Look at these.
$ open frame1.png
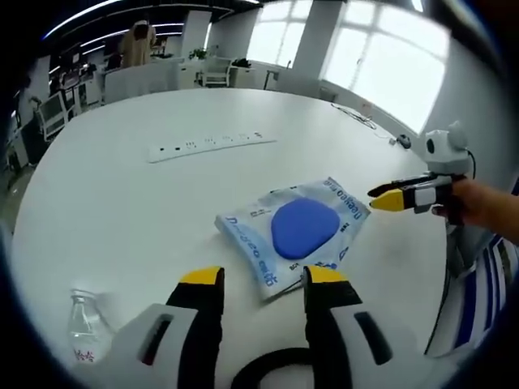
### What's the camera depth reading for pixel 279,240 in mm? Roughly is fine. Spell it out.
one hundred ninety-five millimetres

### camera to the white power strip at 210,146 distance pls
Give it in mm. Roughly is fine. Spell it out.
three hundred twenty-nine millimetres

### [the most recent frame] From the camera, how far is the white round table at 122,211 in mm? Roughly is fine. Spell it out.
one hundred seventy-six millimetres

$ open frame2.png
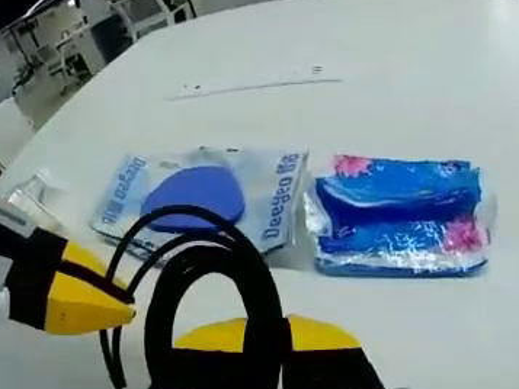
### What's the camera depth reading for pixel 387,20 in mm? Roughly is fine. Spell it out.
five hundred ten millimetres

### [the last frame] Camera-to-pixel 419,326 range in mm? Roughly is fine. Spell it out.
one hundred sixty-four millimetres

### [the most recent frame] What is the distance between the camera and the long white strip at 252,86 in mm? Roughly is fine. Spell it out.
four hundred thirty-four millimetres

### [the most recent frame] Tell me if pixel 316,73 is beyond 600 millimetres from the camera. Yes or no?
no

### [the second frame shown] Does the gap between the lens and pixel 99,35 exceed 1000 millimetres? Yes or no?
yes

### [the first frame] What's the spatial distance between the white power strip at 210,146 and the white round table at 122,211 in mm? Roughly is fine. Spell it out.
two hundred fourteen millimetres

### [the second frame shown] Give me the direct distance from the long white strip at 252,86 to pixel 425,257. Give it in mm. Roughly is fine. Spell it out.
three hundred forty-four millimetres

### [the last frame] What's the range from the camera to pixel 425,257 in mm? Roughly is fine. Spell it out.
one hundred eighty-seven millimetres

